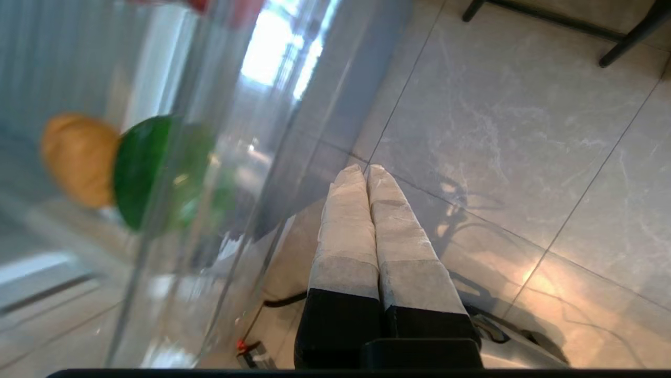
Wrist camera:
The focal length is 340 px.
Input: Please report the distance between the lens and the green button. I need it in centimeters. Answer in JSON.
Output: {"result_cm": null}
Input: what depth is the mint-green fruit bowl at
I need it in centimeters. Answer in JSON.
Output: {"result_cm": null}
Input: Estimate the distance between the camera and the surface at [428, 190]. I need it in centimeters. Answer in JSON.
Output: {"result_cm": 110.1}
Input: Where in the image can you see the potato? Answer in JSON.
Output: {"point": [78, 157]}
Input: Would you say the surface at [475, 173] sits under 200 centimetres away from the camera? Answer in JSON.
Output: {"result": true}
